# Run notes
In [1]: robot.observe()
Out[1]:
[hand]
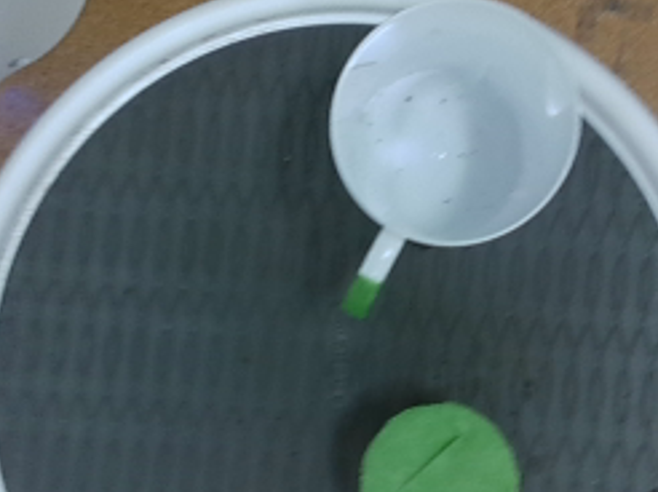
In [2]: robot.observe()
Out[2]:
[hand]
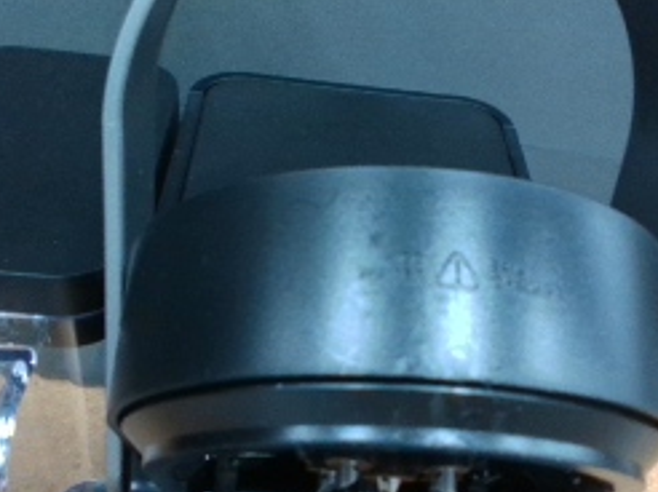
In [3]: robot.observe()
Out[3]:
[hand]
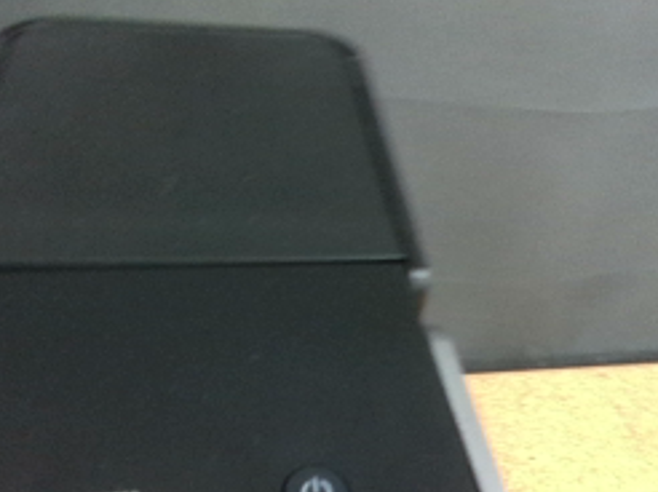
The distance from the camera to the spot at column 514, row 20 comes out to 47.0 cm.
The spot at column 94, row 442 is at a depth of 15.3 cm.
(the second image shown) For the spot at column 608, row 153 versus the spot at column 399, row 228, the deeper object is the spot at column 608, row 153.
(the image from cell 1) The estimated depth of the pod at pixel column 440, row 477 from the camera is 27.3 cm.
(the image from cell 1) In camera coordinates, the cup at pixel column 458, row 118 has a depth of 30.8 cm.
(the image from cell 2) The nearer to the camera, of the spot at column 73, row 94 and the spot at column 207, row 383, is the spot at column 207, row 383.
